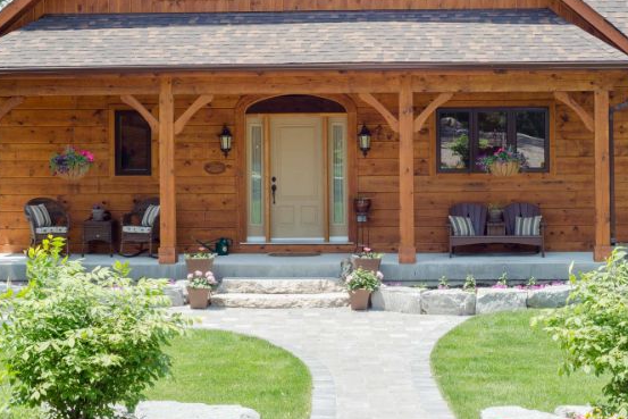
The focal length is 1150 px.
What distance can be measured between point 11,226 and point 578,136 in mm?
9015

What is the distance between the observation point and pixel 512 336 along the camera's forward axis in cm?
1305

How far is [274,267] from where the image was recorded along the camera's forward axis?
16.6 metres

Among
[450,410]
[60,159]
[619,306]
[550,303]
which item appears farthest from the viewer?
[60,159]

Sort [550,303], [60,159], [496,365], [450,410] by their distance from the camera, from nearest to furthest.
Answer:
[450,410] → [496,365] → [550,303] → [60,159]

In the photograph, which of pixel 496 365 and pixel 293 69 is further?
pixel 293 69

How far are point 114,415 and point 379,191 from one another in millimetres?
10719

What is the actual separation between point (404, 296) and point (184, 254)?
356cm

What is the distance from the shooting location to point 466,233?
1725cm

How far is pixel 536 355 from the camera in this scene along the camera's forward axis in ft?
39.3

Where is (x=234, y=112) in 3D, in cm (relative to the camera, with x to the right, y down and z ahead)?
(-125, -153, 1818)

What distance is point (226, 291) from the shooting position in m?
16.2

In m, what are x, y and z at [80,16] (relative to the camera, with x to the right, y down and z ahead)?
(-3.70, -3.06, 18.34)

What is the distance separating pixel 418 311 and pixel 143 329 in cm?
822

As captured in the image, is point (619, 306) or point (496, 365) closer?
point (619, 306)

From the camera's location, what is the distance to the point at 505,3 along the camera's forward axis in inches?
707

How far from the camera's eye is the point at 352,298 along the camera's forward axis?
50.6ft

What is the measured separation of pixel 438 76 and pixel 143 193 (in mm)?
5106

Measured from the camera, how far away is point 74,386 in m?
7.31

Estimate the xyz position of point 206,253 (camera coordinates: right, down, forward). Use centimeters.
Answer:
(-152, 62, 1643)

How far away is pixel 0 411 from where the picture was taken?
27.7 feet

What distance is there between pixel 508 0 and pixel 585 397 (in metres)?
9.54
